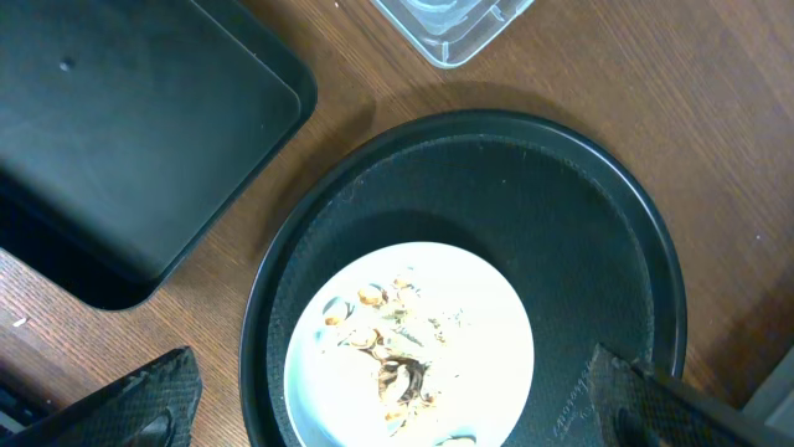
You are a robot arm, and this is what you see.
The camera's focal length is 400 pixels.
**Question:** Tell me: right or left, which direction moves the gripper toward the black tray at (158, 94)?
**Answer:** Left

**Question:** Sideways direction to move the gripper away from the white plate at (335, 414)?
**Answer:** Right

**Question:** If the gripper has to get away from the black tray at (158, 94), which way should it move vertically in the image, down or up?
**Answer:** Down

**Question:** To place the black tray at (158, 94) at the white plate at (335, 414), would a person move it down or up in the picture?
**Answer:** Down

